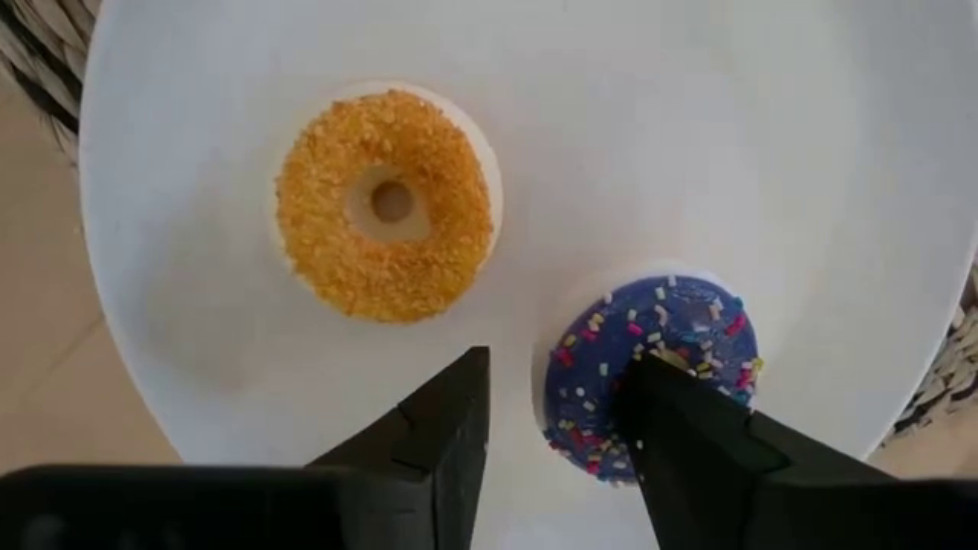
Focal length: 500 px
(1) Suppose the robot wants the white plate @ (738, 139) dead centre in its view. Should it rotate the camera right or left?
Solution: Right
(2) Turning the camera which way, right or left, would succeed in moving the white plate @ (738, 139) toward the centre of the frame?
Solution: Right
